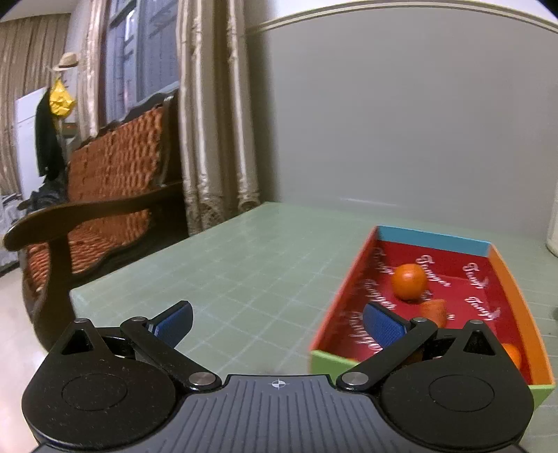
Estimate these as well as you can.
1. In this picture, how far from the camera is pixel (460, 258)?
I'd estimate 0.282 metres.
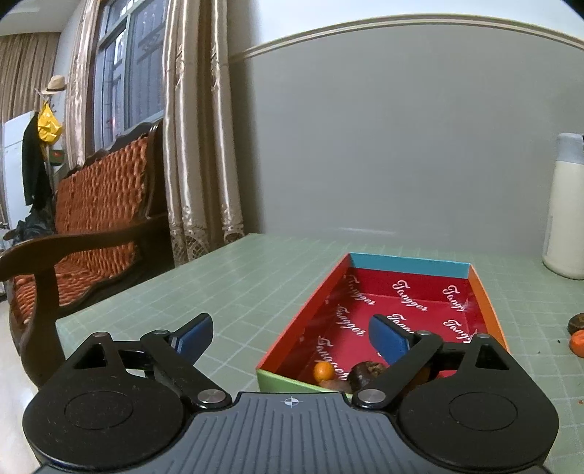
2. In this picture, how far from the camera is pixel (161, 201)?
I'd estimate 0.782 metres.
